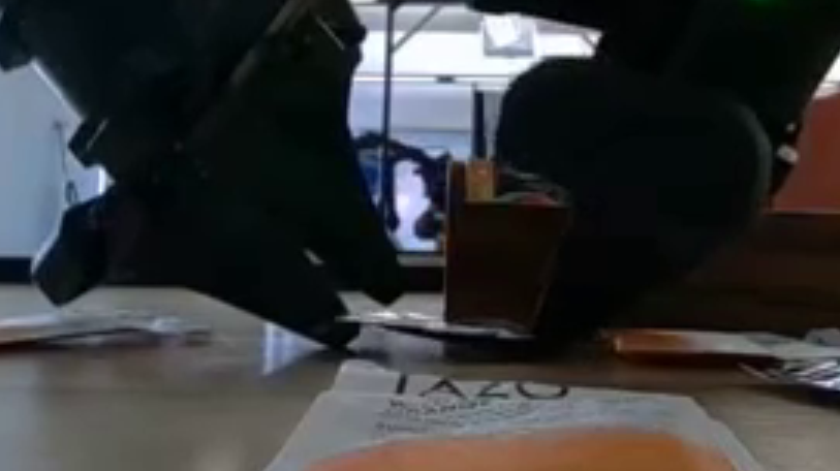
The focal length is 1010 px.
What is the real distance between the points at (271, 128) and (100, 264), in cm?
12.4
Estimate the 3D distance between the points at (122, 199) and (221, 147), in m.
0.061
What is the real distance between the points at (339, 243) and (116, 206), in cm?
8.4
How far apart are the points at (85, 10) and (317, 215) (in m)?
0.093
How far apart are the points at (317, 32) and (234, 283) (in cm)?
8.4
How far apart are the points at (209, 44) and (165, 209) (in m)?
0.067
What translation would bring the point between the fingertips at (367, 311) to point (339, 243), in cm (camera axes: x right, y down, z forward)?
-0.4, -2.4, -2.2
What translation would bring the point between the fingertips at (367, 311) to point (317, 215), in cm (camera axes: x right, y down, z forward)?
-1.0, -3.2, -2.6
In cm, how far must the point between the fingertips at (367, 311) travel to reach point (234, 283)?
4.3
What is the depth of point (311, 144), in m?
0.311
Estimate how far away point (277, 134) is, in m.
0.295
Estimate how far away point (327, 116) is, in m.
0.315
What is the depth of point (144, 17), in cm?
30.5
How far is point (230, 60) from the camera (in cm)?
30.7
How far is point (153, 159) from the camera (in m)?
0.329
